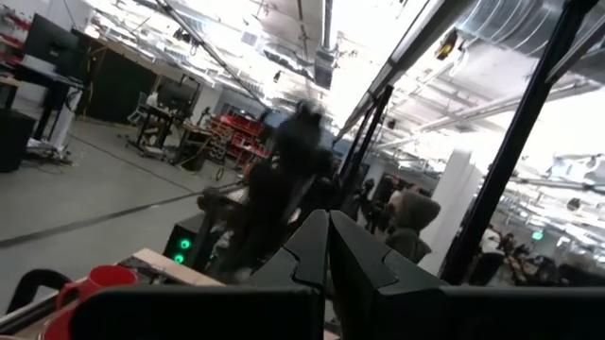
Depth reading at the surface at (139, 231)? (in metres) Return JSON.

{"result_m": 3.01}

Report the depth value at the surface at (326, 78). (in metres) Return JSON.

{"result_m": 5.63}

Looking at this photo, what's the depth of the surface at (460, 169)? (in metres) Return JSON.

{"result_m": 4.74}

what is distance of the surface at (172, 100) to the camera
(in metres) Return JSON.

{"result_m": 5.83}

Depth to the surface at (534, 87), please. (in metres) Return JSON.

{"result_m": 0.69}

